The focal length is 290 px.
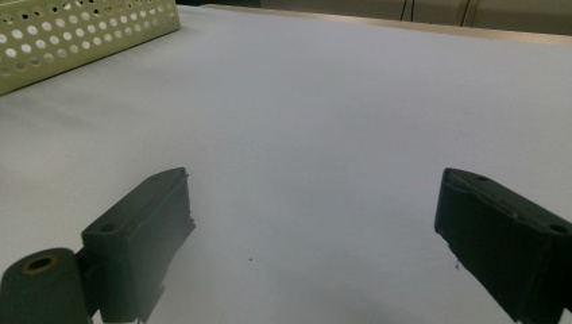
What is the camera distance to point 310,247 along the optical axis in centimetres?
15.3

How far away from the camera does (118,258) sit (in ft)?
0.202

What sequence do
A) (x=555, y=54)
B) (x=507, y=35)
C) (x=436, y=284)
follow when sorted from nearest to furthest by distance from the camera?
1. (x=436, y=284)
2. (x=555, y=54)
3. (x=507, y=35)

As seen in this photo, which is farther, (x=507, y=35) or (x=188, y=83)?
(x=507, y=35)

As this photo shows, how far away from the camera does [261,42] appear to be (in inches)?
15.24

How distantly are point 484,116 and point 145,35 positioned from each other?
0.441 metres

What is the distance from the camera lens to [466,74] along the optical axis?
10.85 inches

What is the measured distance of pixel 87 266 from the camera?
2.45 inches

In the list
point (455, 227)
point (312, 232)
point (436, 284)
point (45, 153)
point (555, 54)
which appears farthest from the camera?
point (555, 54)

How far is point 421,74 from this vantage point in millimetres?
282

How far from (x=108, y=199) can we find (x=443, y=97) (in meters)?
0.269

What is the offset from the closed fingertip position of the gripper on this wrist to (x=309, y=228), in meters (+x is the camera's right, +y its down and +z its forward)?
(0.004, 0.030, 0.049)

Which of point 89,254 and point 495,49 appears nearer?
point 89,254

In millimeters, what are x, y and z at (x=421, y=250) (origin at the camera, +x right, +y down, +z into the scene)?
(68, 44, 146)

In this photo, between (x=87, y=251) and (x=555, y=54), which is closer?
(x=87, y=251)

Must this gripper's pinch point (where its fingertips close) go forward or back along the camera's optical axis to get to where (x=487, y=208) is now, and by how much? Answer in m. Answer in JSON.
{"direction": "back", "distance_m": 0.040}

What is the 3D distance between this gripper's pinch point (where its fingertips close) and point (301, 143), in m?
0.108

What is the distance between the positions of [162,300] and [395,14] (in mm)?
1496

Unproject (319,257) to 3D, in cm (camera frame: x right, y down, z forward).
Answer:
(1.7, 4.8, 14.8)

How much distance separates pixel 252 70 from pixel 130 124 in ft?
0.450

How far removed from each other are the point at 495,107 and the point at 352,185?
0.147m

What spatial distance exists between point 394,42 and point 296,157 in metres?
0.231

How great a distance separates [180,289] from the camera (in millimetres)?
141

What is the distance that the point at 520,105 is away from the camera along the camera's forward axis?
0.230 m

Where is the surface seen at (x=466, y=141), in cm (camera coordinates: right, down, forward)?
(12.7, -1.4, 20.5)

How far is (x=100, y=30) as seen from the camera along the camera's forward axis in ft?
1.242

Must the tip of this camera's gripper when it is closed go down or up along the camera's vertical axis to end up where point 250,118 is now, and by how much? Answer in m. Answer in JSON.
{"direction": "up", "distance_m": 0.044}
